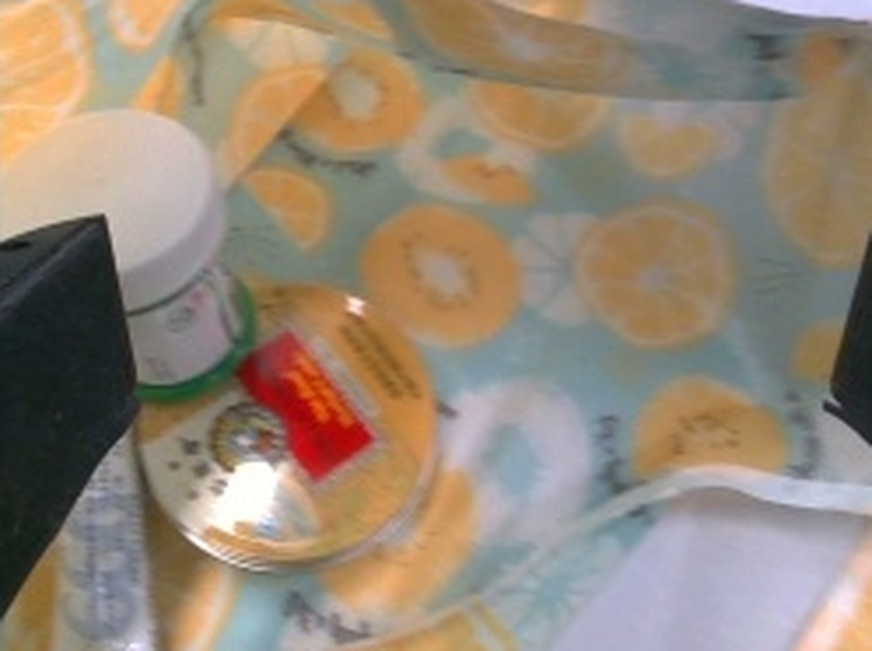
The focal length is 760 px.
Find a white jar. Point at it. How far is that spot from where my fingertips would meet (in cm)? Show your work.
Where the fingertips would meet: at (464, 289), depth ≈ 10.8 cm
White jar: at (117, 166), depth ≈ 14.3 cm
Ahead = object depth − fingertip depth = 14.3 − 10.8 = 3.5 cm
Right of the fingertips ≈ -6.4 cm
Down from the fingertips ≈ -2.5 cm
Total distance = √(ahead² + right² + down²) = √(3.5² + (-6.4)² + (-2.5)²) = 7.7 cm
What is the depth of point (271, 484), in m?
0.173
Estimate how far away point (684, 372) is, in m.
0.221
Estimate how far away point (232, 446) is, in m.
0.176
